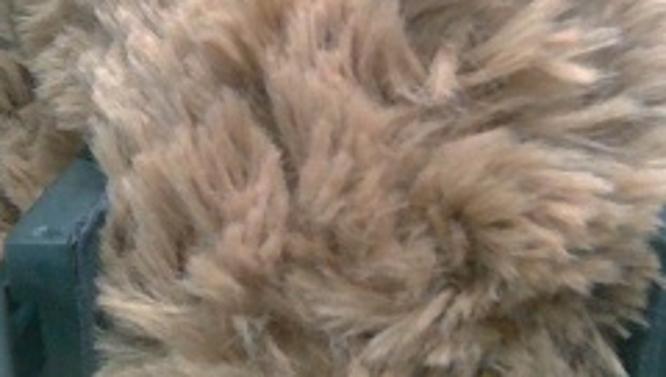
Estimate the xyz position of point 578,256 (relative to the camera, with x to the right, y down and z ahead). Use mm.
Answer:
(28, 8, 73)

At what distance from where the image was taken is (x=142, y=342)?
0.246 feet

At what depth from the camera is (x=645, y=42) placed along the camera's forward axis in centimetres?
7.1

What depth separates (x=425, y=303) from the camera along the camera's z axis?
72 mm

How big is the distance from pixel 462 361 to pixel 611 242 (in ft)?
0.073

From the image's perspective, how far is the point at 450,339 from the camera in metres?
0.072

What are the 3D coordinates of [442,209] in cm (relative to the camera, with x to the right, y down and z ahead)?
(1.3, 0.2, 7.2)

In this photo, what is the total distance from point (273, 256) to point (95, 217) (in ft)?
0.077

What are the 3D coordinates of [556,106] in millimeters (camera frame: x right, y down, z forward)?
(26, -10, 71)

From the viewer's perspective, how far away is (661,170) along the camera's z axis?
0.236 feet

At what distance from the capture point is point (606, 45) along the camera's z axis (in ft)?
0.230

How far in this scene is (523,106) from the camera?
0.234 feet

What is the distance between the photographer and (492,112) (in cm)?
7.1

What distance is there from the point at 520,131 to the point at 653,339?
1.16 inches

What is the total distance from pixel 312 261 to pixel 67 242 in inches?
1.14

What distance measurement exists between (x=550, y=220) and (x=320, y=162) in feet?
0.088

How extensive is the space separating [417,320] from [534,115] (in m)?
0.027

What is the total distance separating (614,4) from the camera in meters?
0.070
